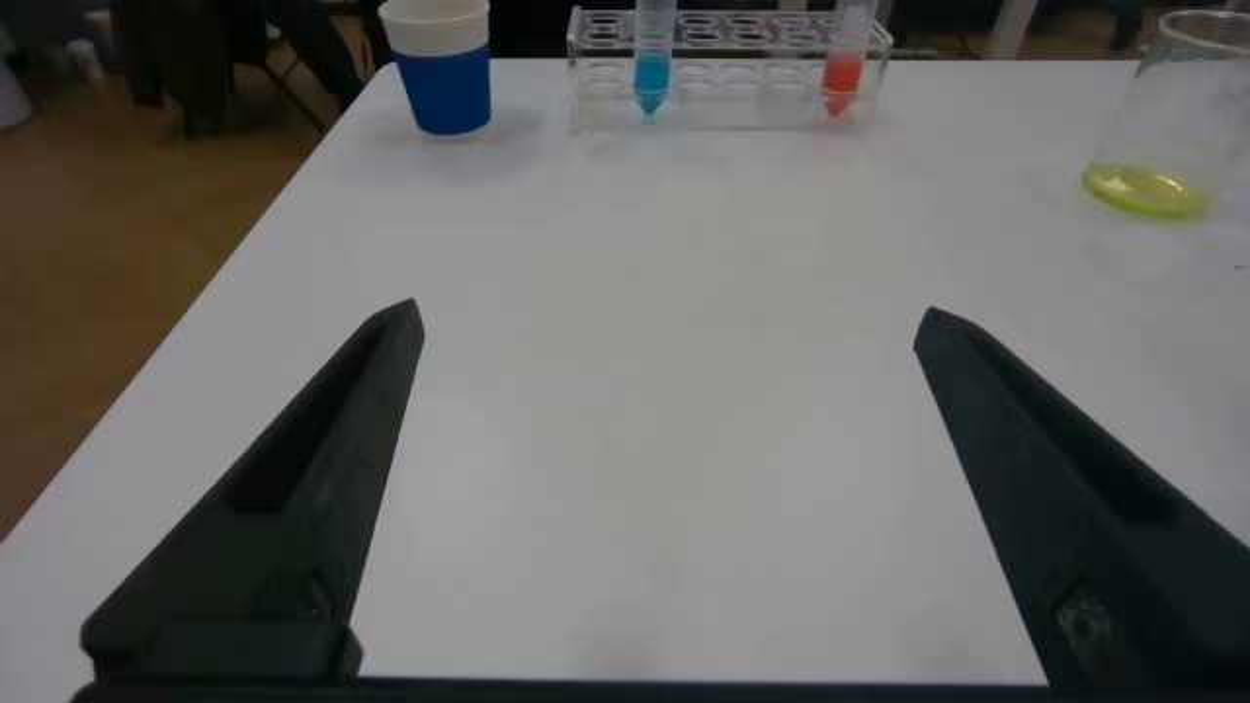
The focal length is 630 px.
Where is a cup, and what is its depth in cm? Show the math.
Pixel: (436, 28)
Endpoints: (399, 69), (487, 66)
Size in the image = sqrt((487 - 399)^2 + (69 - 66)^2) = 88 px
True size ≈ 6.2 cm
Distance from the camera = focal length * true size / size in the image = 630 * 6.2 / 88 = 44.4 cm
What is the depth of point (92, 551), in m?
0.241
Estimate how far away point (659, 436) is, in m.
0.280
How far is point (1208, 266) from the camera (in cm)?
37.1
